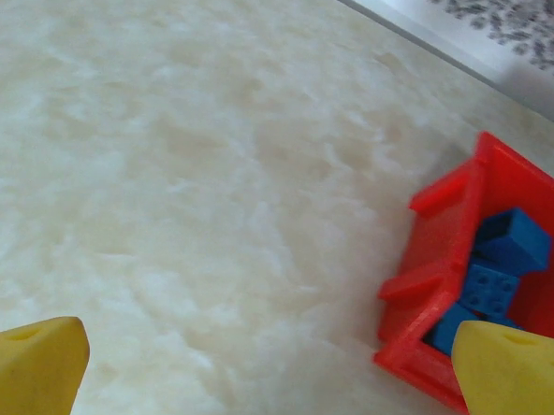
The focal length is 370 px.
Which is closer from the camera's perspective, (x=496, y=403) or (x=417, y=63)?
(x=496, y=403)

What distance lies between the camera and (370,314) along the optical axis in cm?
27.1

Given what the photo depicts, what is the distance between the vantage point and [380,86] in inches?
15.11

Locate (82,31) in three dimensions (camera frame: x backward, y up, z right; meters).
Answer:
(-0.290, 0.143, -0.157)

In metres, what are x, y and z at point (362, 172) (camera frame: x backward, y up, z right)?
(-0.326, 0.031, 0.075)

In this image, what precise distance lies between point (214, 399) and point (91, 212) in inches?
5.48

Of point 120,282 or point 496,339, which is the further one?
point 120,282

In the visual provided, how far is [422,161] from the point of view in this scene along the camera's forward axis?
35.7 centimetres

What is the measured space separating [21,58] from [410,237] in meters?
0.33

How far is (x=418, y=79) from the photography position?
1.346 ft

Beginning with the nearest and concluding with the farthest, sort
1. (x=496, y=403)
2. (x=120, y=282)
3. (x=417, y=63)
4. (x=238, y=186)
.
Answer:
1. (x=496, y=403)
2. (x=120, y=282)
3. (x=238, y=186)
4. (x=417, y=63)

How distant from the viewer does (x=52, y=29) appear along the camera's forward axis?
0.922ft

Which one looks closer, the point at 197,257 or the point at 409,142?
the point at 197,257

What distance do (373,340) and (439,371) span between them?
0.05 metres

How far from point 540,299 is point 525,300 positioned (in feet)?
0.04

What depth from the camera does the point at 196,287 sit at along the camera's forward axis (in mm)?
238

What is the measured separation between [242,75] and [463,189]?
8.05 inches

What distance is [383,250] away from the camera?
29.9 centimetres

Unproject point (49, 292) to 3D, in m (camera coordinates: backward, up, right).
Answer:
(-0.208, -0.049, -0.132)

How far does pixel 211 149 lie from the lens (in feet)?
0.93

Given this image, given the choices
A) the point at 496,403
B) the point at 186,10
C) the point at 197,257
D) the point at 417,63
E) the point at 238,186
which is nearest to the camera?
the point at 496,403

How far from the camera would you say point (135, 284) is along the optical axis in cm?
22.6
